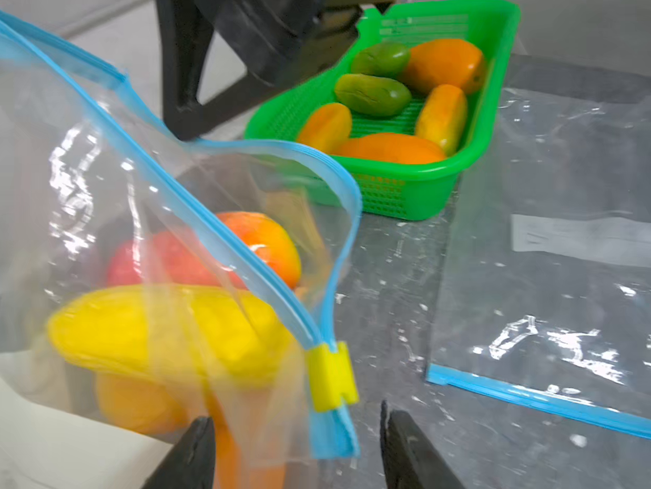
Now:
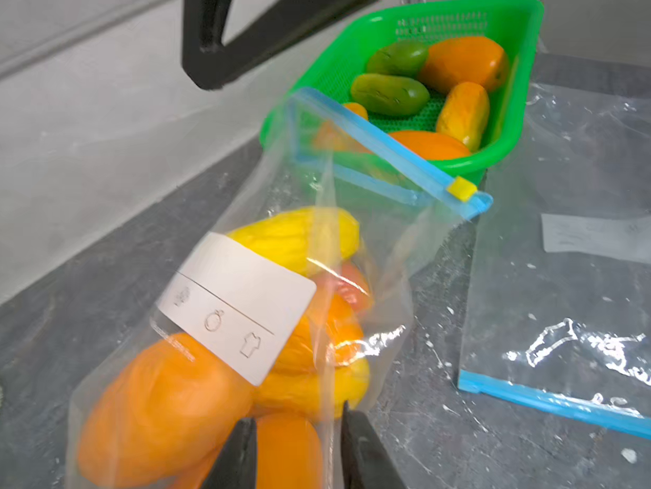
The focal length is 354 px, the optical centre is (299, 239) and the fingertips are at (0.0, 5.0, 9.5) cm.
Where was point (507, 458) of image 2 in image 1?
[469, 445]
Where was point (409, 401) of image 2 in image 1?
[382, 393]
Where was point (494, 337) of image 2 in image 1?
[463, 332]
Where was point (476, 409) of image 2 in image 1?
[443, 400]
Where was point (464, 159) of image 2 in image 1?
[436, 164]
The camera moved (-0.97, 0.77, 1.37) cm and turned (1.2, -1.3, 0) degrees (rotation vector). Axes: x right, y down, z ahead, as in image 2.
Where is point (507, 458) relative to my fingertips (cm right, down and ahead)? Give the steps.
In image 1: (469, 445)
Lens distortion: small
Without the rotation = (469, 445) rotated by (-1.2, 1.3, 0) degrees = (481, 457)
Shift in x = 481 − 507 = -26 px
Pixels from centre = 481 − 299 = 182 px
Depth = (focal length × move right − pixels from centre × move ahead) ÷ shift = (354 × (-0.97) − 182 × 1.37) ÷ (-26) = (-343.38 − 249.34) ÷ (-26) = -592.72 ÷ (-26) = 22.8 cm
Right of the camera ≈ 13.4 cm
Down from the camera ≈ 13.3 cm
Offset = (right, down, depth) − fingertips = (13.4, 13.3, 22.8) − (0.0, 5.0, 9.5) = (13.4, 8.3, 13.3) cm
Between the fingers? no
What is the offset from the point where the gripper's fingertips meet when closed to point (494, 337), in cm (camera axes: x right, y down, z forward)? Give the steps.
In image 1: (463, 332)
Lens distortion: small
Without the rotation = (463, 332) rotated by (-1.2, 1.3, 0) degrees = (474, 341)
Shift in x = 474 − 494 = -20 px
Pixels from centre = 474 − 299 = 175 px
Depth = (focal length × move right − pixels from centre × move ahead) ÷ shift = (354 × (-0.97) − 175 × 1.37) ÷ (-20) = (-343.38 − 239.75) ÷ (-20) = -583.13 ÷ (-20) = 29.2 cm
Right of the camera ≈ 16.1 cm
Down from the camera ≈ 7.6 cm
Offset = (right, down, depth) − fingertips = (16.1, 7.6, 29.2) − (0.0, 5.0, 9.5) = (16.1, 2.6, 19.7) cm
Between the fingers? no
